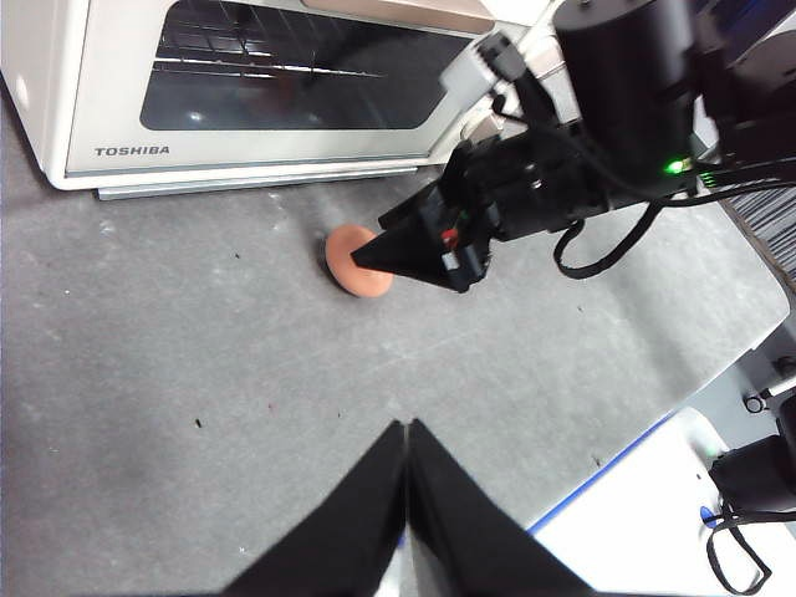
(1) You're looking through the wrist camera. How would you move to aim straight at the beige handle?
Solution: Right 22mm; up 106mm
(2) Tool tip moves 300mm along its heading. Still short of the beige handle afterwards? Answer yes or no.
Solution: No
